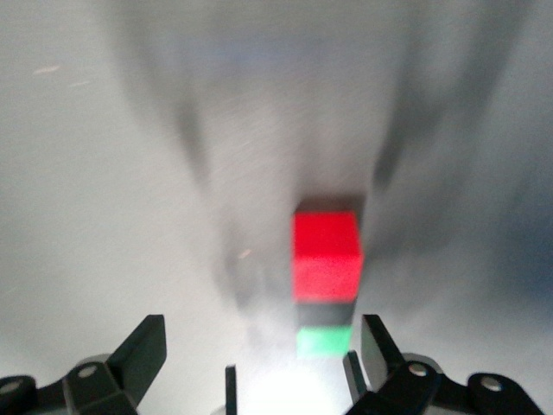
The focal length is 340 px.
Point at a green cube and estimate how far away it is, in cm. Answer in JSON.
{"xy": [329, 341], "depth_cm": 26.9}
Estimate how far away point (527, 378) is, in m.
0.347
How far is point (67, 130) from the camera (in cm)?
15.6
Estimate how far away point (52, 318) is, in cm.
25.4
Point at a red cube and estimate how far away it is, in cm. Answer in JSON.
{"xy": [327, 252], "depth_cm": 16.9}
